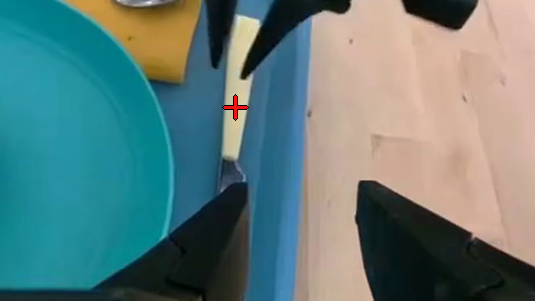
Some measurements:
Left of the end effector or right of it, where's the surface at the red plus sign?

left

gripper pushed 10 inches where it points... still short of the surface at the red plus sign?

no

